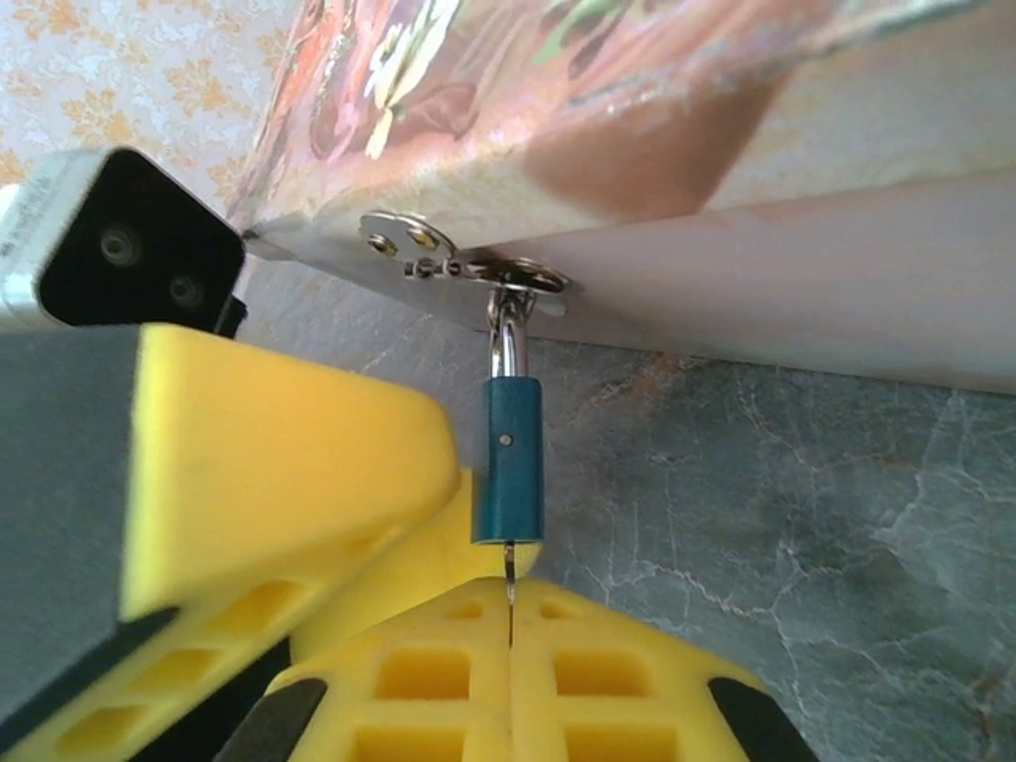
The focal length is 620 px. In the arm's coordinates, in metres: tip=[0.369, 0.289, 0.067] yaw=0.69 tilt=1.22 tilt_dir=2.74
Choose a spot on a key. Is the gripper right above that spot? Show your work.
Key: at (510, 577)
Going straight down, the gripper lands at: (516, 609)
Gap right in the picture ≈ 0.000 m
Gap up in the picture ≈ 0.005 m
Picture right, in the arm's axes = (cos(yaw), sin(yaw)) = (cos(0.69), sin(0.69)) = (0.771, 0.637)
Picture up, in the arm's axes = (-sin(yaw), cos(yaw)) = (-0.637, 0.771)
Move = gap right × picture right + gap up × picture up = 0.000 × (0.771, 0.637) + 0.005 × (-0.637, 0.771) = (-0.003, 0.004) m
New position = tip + move = (0.369, 0.289) + (-0.003, 0.004) = (0.366, 0.293) m
Length of the move = √((-0.003)² + 0.004²) = 0.005 m
Lined up (within 0.02 m)? 0.005 < 0.02, so yes
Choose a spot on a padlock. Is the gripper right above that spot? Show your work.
Padlock: at (513, 453)
Going straight down, the gripper lands at: (516, 609)
Gap right in the picture ≈ 0.010 m
Gap up in the picture ≈ 0.020 m
Picture right, in the arm's axes = (cos(yaw), sin(yaw)) = (cos(0.69), sin(0.69)) = (0.771, 0.637)
Picture up, in the arm's axes = (-sin(yaw), cos(yaw)) = (-0.637, 0.771)
Move = gap right × picture right + gap up × picture up = 0.010 × (0.771, 0.637) + 0.020 × (-0.637, 0.771) = (-0.005, 0.022) m
New position = tip + move = (0.369, 0.289) + (-0.005, 0.022) = (0.364, 0.311) m
Length of the move = √((-0.005)² + 0.022²) = 0.023 m
Lined up (within 0.02 m)? 0.023 ≥ 0.02, so no
